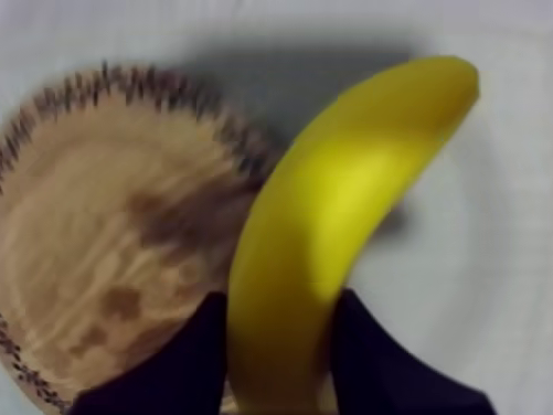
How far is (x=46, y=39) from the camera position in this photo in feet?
0.903

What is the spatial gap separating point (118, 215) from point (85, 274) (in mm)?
55

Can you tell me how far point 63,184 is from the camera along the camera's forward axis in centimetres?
28.5

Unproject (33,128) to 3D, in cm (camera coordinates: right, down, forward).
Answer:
(-18.1, -5.8, 27.9)

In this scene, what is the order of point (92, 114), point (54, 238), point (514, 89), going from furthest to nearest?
point (54, 238)
point (92, 114)
point (514, 89)

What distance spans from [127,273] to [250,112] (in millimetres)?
141

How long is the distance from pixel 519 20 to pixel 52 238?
1.218 ft

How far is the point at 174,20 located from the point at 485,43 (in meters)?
0.207

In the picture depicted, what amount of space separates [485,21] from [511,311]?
20.2cm

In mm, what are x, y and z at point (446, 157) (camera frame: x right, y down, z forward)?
(108, -32, 258)

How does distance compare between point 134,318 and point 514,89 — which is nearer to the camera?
point 514,89

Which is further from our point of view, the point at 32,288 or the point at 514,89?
the point at 32,288

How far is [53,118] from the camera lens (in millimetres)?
275

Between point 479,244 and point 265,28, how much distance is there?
199 millimetres

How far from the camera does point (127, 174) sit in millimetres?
279

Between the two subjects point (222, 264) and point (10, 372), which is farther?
point (10, 372)

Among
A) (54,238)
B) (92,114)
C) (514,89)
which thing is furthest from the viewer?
(54,238)

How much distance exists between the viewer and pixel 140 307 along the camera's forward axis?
292 millimetres

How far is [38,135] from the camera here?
279mm

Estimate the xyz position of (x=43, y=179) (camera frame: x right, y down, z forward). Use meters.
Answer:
(-0.174, -0.021, 0.286)

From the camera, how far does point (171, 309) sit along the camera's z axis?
0.288m

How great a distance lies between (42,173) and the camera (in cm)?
28.5

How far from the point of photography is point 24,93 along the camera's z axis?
282 millimetres
